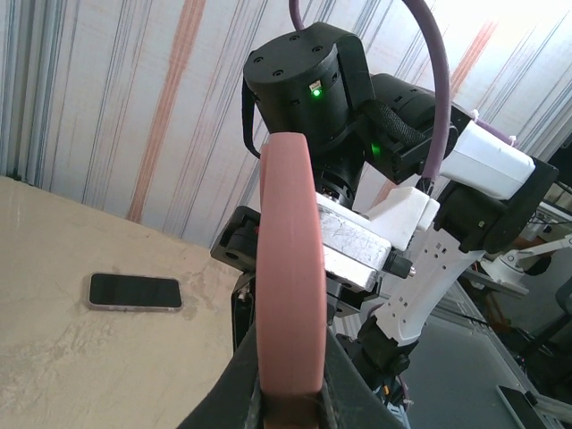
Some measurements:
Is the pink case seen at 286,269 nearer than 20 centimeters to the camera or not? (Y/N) Y
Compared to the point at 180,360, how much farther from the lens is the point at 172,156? 24 centimeters
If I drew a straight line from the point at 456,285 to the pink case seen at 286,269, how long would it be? 130 centimeters
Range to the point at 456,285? 119 centimeters
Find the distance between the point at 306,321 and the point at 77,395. 49 centimeters
